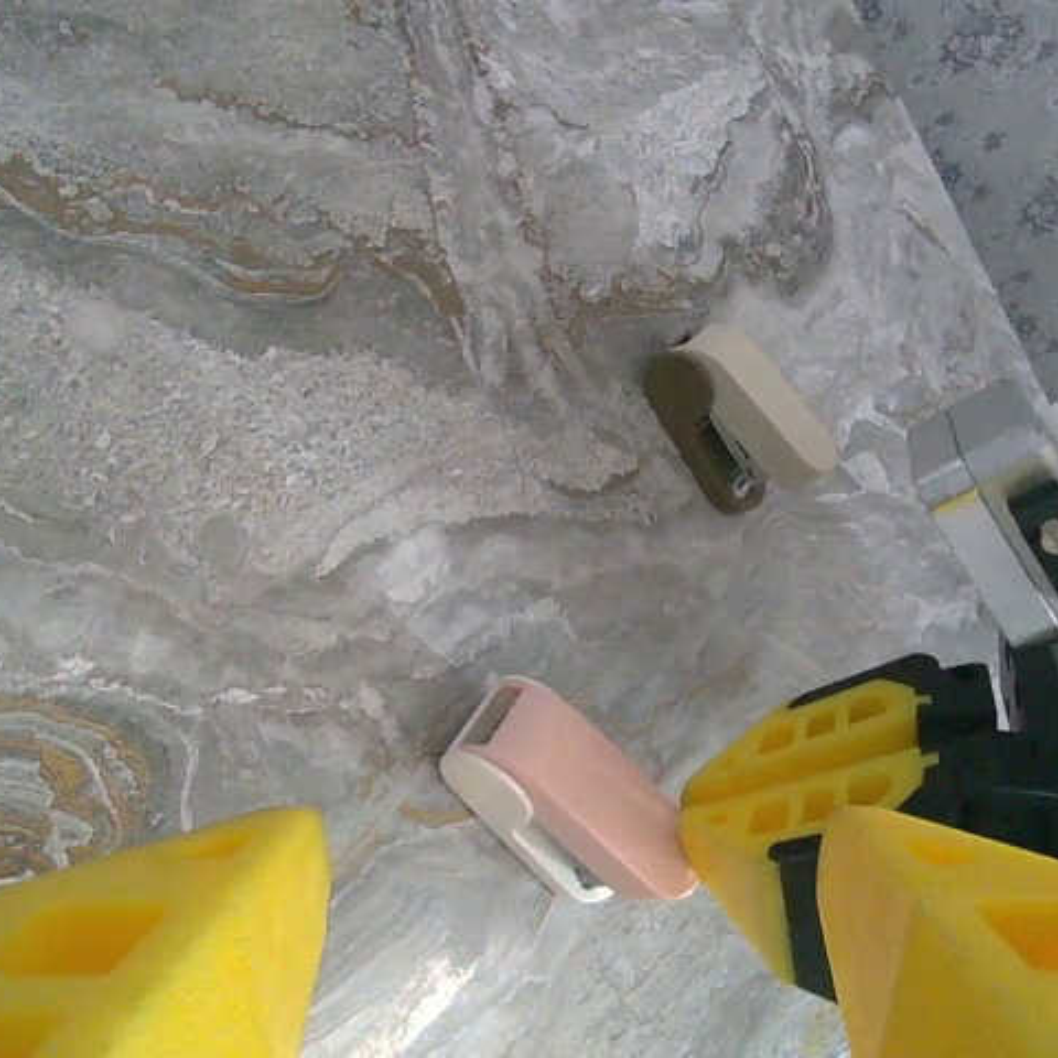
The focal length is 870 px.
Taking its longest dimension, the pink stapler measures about 6.4 centimeters.
